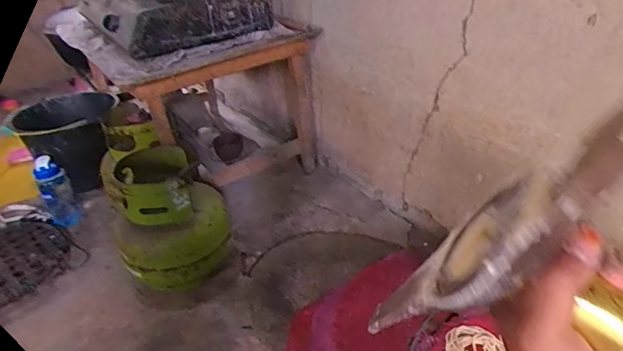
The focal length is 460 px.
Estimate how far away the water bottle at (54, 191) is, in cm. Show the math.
Edge pixels: (42, 155), (70, 226)
Actual span ≈ 19.9 cm
Span in pixels = √((70 − 42)² + (226 − 155)²) = 76 px
Depth = focal length × actual span / span in pixels = 460 × 19.9 / 76 = 120.4 cm
